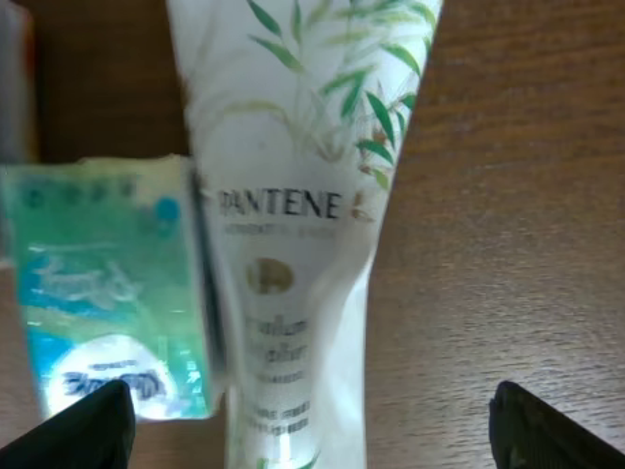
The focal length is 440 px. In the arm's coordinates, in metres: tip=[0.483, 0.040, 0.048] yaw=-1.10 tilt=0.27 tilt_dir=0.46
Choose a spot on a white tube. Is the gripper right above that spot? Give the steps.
White tube: at (300, 67)
Going straight down, the gripper lands at: (306, 391)
Offset right in the picture ≈ -0.001 m
Offset up in the picture ≈ 0.072 m
Picture right, in the arm's axes = (cos(yaw), sin(yaw)) = (cos(-1.10), sin(-1.10)) = (0.454, -0.891)
Picture up, in the arm's axes = (-sin(yaw), cos(yaw)) = (0.891, 0.454)
Move = offset right * picture right + offset up * picture up = -0.001 * (0.454, -0.891) + 0.072 * (0.891, 0.454) = (0.064, 0.034) m
New position = tip + move = (0.483, 0.040) + (0.064, 0.034) = (0.547, 0.074) m
Length of the move = sqrt(0.064^2 + 0.034^2) = 0.072 m
Lined up (within 0.02 m)? 0.072 >= 0.02, so no
